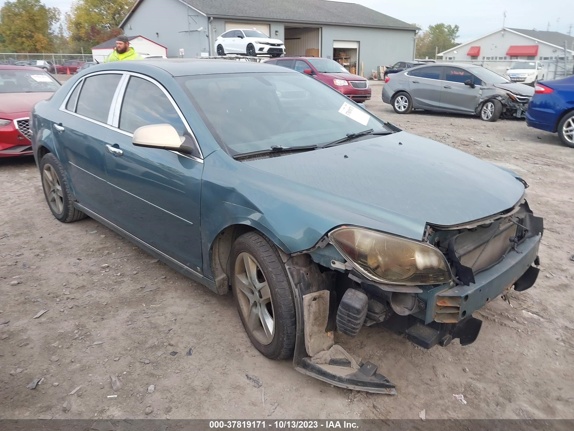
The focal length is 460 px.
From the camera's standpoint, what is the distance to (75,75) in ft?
15.6

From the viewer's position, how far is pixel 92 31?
208 ft

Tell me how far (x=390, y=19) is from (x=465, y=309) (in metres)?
44.7

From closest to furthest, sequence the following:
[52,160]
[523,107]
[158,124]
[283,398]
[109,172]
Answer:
[283,398]
[158,124]
[109,172]
[52,160]
[523,107]

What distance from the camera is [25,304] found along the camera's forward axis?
3.55m

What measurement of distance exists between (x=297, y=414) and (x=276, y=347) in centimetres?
40

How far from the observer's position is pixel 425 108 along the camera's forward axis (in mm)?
13430

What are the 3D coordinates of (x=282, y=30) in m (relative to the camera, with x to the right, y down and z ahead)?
(-0.36, -13.83, 34.16)

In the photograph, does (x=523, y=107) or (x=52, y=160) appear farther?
(x=523, y=107)

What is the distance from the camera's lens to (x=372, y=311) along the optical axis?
2352 mm

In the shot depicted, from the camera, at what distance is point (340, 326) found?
2.34 m

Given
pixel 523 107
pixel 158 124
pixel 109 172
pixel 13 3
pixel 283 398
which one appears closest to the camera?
pixel 283 398

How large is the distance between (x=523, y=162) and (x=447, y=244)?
20.6ft

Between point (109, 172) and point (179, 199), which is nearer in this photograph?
point (179, 199)

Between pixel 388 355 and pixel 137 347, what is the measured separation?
5.33 feet

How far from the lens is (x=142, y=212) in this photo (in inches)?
138

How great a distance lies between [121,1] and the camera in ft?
213

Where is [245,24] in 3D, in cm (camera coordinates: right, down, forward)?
(-291, -1351, 3231)

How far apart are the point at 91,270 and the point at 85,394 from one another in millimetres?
1685

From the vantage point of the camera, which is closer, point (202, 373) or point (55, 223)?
point (202, 373)

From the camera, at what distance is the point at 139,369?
279cm

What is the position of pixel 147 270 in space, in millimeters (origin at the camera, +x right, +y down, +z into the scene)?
(-1239, 487, 4043)

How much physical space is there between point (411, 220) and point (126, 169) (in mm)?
2275
